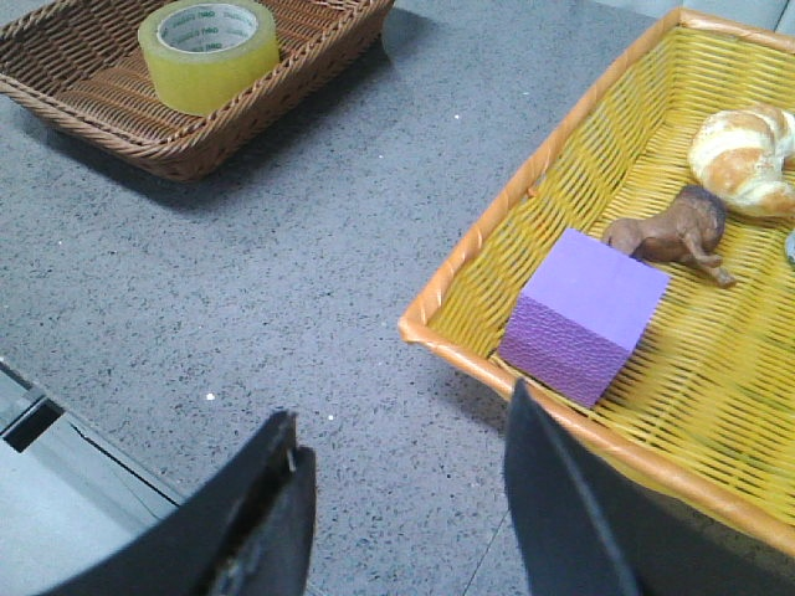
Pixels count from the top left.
### Suppose the frame were flipped horizontally; would the purple block at (586, 304) then be leftward of the bread roll at (740, 148)?
(1) yes
(2) no
(2) no

### Filling the blank in 'the purple block at (586, 304) is to the ___ of the bread roll at (740, 148)', which word makes it false, right or left?
(1) right
(2) left
(1) right

